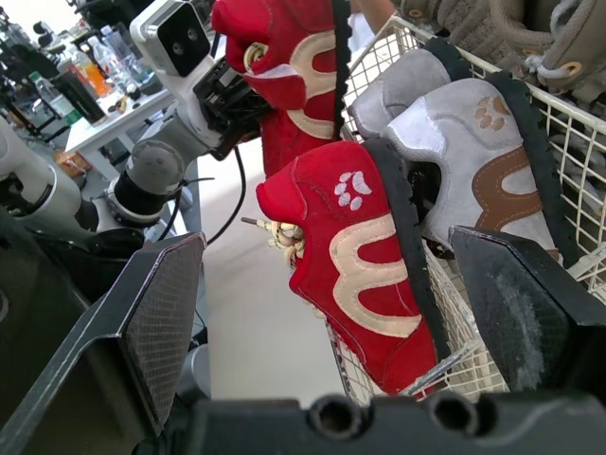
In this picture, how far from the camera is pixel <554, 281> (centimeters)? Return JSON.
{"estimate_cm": 6.6}

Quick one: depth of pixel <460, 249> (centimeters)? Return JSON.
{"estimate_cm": 10.2}

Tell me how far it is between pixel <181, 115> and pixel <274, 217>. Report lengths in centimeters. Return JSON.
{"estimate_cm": 19.2}

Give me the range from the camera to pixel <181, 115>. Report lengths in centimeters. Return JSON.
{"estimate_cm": 32.3}

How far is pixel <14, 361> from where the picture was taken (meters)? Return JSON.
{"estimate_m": 0.258}

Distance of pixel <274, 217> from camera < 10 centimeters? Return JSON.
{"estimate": false}

